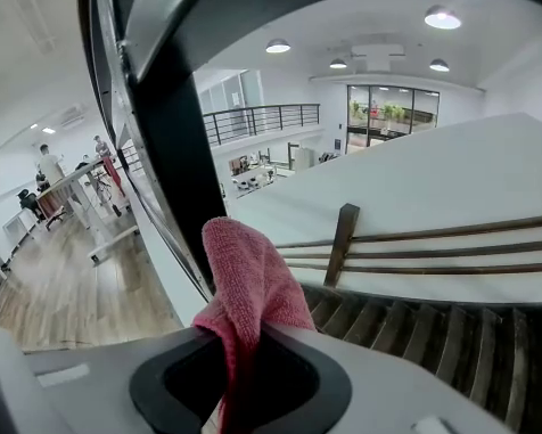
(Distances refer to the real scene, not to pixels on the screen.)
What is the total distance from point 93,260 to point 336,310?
2.376 meters

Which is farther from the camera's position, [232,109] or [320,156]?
[320,156]

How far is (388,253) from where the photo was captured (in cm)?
133.9

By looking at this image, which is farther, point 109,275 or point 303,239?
point 303,239

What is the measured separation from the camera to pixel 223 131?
15.347 feet

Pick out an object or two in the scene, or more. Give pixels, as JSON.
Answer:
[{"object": "pink cloth", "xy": [248, 278]}, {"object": "black railing bar", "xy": [174, 147]}]

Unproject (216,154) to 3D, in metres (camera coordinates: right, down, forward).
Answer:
(-1.308, -1.584, 4.065)

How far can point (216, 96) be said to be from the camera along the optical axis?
5710 mm

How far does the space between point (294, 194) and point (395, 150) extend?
3.602 feet

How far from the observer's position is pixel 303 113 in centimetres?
599.9

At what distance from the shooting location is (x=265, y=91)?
4.716 meters

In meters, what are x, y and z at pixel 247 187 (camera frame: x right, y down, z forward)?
(-0.727, -0.948, 5.404)

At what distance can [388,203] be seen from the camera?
123.4 centimetres

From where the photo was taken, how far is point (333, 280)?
6.216ft

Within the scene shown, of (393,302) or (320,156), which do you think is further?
(320,156)

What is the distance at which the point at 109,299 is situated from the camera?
0.708 m

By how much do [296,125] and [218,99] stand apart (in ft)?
10.079

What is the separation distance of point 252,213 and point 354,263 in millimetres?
1712
